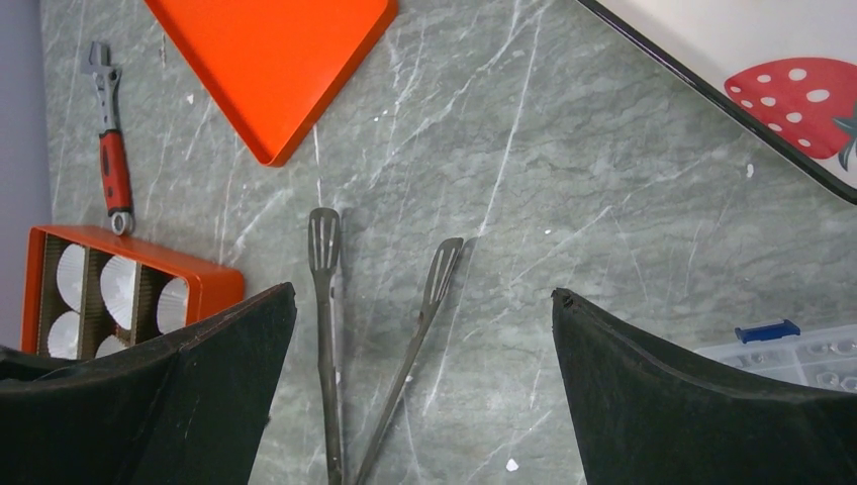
| the white strawberry-print tray seen at (763, 53) left-right relation to gripper | right |
| the orange tray seen at (275, 53) lateral position vs fingertips | left by 15.7 centimetres |
| the orange tray seen at (275, 53) distance along gripper axis | 34.4 centimetres |
| the white strawberry-print tray seen at (763, 53) approach depth from the gripper tips | 17.4 centimetres |
